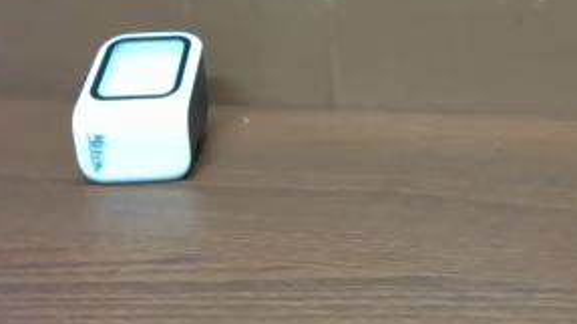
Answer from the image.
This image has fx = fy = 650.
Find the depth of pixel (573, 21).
53.8 centimetres, roughly.
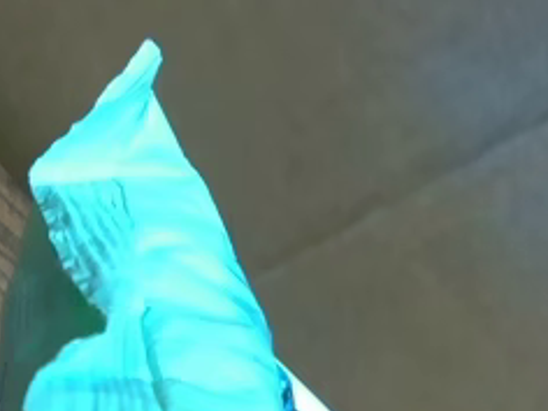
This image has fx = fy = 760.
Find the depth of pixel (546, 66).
18.5 centimetres, roughly.
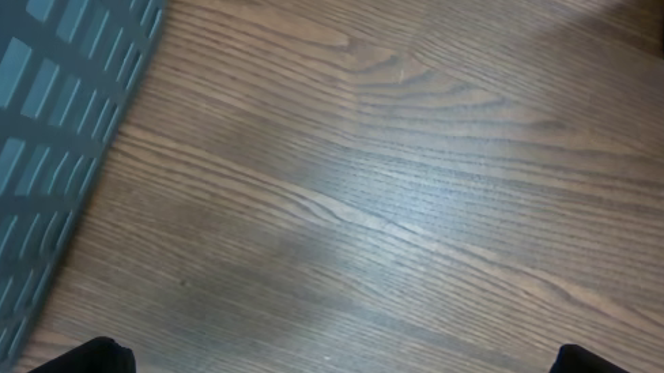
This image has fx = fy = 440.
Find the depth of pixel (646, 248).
35.6 centimetres, roughly.
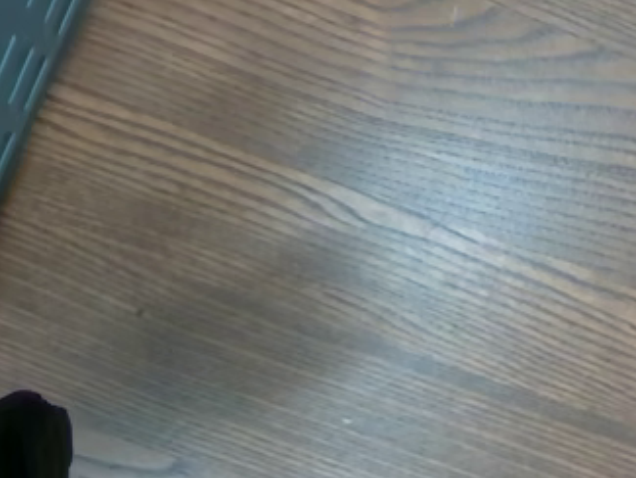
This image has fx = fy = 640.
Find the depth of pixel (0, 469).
8.7 centimetres, roughly.
